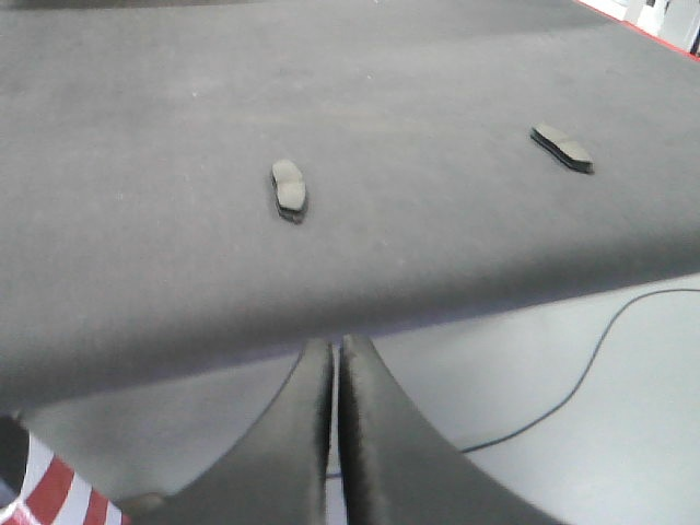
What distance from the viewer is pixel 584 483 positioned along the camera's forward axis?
3.947 feet

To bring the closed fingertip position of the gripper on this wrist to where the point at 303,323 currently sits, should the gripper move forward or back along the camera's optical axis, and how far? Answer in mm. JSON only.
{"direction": "forward", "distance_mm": 367}

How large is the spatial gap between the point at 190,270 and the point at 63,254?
124mm

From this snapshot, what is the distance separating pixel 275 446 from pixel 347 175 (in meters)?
0.579

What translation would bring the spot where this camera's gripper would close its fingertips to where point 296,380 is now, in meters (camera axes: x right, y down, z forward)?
(-0.008, -0.005, -0.024)

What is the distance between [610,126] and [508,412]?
2.700 ft

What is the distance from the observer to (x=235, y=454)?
2.83 inches

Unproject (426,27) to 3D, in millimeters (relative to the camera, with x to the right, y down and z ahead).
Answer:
(173, -413, 1065)

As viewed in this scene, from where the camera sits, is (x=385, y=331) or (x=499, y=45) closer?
(x=385, y=331)

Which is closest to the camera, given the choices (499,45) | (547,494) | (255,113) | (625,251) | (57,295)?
(57,295)

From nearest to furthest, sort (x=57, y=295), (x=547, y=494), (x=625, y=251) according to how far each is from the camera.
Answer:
(x=57, y=295), (x=625, y=251), (x=547, y=494)

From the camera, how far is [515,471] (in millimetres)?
1220

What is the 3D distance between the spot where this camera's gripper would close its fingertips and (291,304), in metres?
0.377

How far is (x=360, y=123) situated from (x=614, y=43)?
0.602 metres

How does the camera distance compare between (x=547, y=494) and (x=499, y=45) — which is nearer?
(x=499, y=45)

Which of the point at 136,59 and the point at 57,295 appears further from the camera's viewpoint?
the point at 136,59

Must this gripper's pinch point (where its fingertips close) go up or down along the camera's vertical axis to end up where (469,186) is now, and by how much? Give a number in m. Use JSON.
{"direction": "up", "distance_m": 0.091}

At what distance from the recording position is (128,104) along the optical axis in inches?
29.90

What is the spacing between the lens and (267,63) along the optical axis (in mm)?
894

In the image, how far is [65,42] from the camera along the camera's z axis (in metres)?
0.933

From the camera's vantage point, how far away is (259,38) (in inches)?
38.65

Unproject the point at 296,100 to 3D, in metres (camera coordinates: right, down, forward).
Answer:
(-0.060, -0.203, 0.793)

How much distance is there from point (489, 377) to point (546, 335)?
24.5 centimetres

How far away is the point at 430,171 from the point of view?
0.659m

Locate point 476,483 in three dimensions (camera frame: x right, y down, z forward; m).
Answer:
(0.017, 0.030, 0.067)

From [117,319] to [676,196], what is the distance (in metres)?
0.622

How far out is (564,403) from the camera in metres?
1.365
